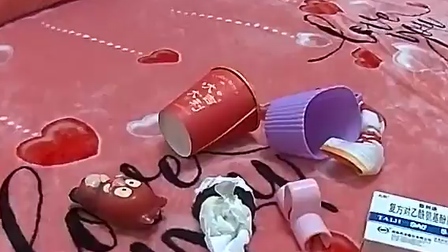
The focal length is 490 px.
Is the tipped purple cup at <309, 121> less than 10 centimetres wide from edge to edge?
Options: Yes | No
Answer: Yes
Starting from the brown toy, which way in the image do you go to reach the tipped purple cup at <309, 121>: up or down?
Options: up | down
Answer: up
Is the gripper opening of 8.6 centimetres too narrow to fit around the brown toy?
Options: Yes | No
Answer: No
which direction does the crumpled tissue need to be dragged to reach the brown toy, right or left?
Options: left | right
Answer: left
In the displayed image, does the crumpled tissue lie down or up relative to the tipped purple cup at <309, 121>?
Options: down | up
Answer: down
